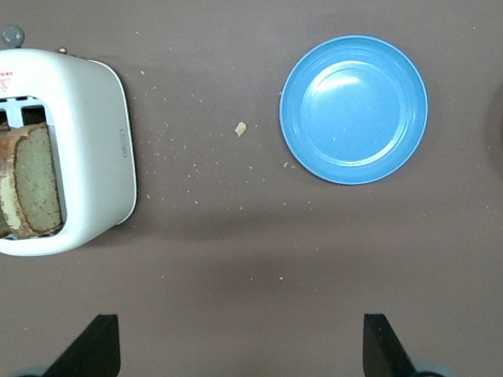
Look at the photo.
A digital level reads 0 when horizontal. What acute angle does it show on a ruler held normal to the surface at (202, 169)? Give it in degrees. Approximately 90 deg.
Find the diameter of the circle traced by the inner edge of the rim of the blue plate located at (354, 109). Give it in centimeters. Approximately 18.4 centimeters.
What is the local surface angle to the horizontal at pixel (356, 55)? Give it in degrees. Approximately 13 deg.
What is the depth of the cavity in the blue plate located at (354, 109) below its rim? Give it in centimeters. Approximately 1.3 centimeters.
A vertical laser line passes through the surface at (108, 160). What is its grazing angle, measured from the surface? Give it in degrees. Approximately 0 deg.
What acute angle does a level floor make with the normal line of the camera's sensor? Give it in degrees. Approximately 79 deg.
